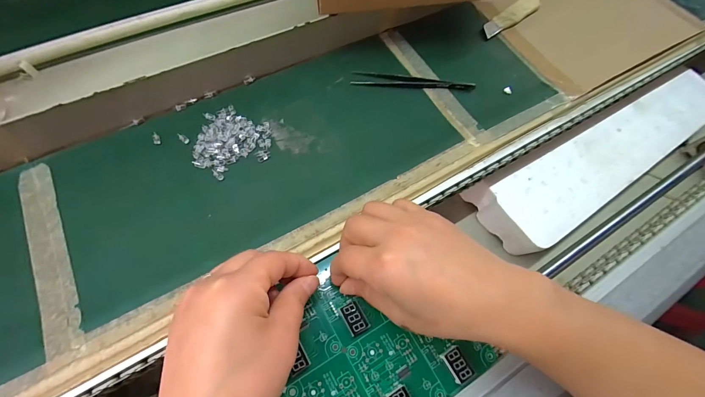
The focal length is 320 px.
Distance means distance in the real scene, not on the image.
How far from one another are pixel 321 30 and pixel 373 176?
16.7cm

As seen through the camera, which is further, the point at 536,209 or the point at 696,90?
the point at 696,90

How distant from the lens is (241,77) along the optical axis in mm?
336

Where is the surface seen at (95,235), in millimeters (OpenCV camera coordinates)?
(-207, 29, 260)

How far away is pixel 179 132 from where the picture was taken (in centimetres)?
30.5

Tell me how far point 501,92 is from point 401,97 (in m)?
0.118

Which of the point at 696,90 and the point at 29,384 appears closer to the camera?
the point at 29,384

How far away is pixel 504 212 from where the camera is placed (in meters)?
0.374

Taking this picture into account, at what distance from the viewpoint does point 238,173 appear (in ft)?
0.960

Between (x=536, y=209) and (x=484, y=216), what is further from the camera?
(x=484, y=216)

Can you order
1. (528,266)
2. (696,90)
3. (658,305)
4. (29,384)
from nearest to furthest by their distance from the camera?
(29,384)
(658,305)
(528,266)
(696,90)

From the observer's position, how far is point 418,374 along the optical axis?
0.250 meters

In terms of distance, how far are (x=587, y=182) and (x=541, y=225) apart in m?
0.095

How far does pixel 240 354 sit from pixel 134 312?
0.409 feet

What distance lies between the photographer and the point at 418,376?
0.819ft

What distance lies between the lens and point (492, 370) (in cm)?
25.6

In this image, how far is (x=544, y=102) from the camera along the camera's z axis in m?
0.361

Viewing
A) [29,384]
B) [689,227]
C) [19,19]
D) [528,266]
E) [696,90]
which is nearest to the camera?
[29,384]

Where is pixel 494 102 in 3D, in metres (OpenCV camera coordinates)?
(0.156, -0.105, 0.356)

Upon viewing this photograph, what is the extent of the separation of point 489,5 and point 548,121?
0.179 m

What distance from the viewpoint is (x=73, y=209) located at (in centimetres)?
27.0

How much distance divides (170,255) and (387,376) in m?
0.194

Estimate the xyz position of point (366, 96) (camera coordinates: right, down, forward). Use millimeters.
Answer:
(15, -107, 342)
